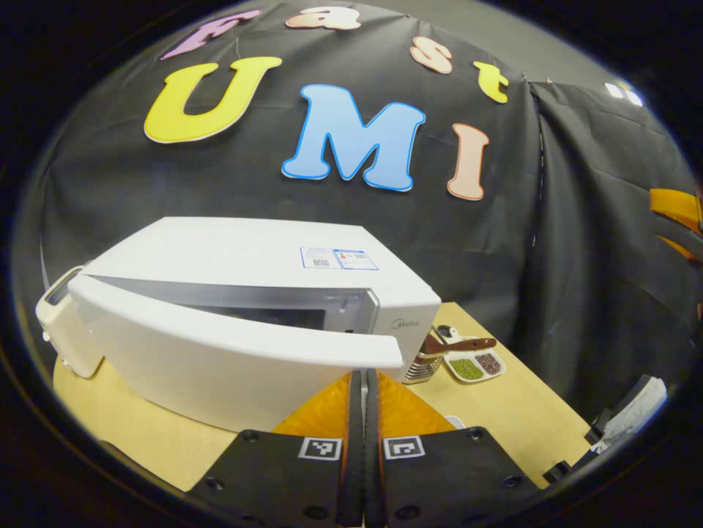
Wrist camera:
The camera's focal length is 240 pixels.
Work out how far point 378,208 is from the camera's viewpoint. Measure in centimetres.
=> about 63.1 cm
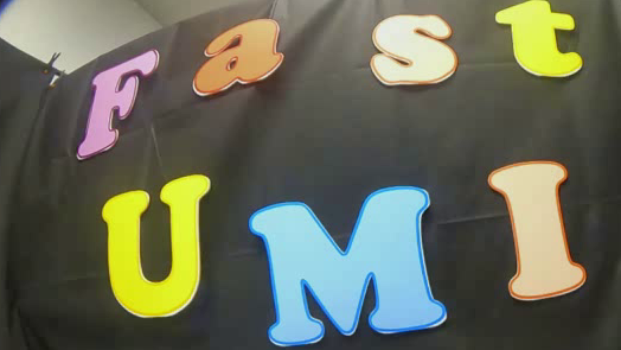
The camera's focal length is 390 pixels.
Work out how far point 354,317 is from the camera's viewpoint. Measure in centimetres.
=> about 63.4 cm
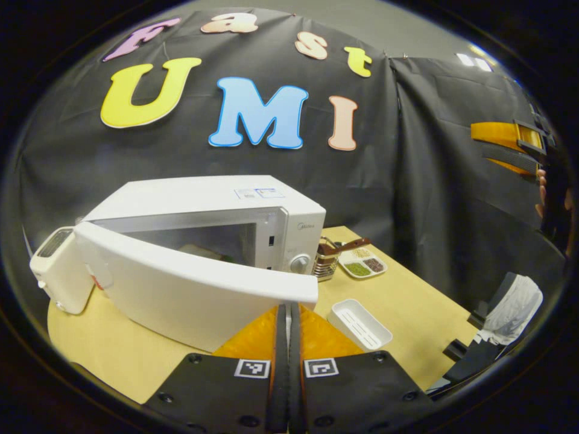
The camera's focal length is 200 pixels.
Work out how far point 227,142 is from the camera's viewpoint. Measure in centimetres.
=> about 60.4 cm
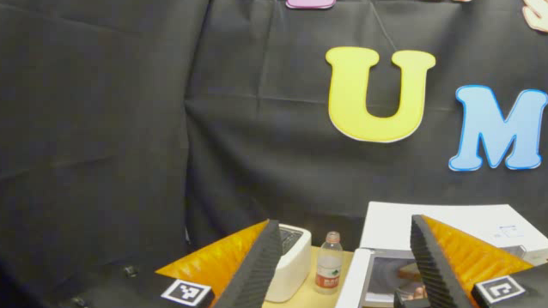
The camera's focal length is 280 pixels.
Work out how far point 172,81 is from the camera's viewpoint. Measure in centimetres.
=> about 87.3 cm
